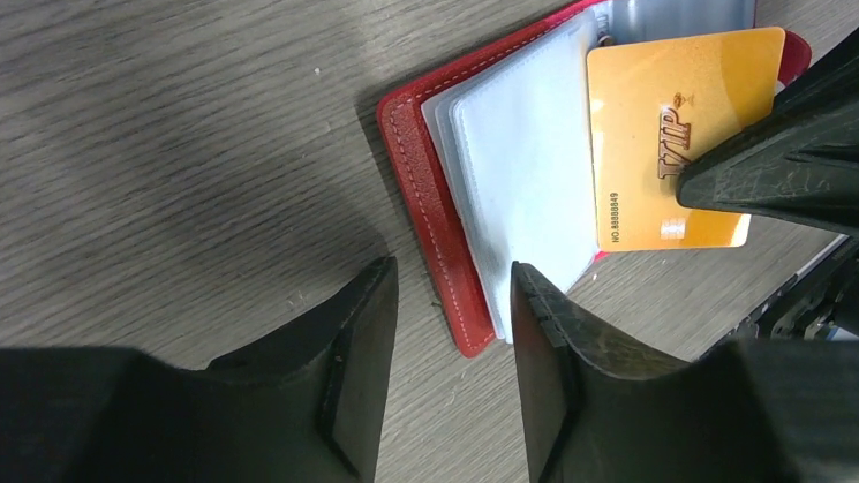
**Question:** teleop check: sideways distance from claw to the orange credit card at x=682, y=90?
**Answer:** 2.8 inches to the right, roughly.

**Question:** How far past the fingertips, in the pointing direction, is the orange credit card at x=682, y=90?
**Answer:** About 1.8 inches, forward only.

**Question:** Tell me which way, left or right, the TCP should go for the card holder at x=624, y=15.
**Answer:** That's right.

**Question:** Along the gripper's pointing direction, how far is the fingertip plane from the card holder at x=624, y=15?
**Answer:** 2.5 inches in the pointing direction.

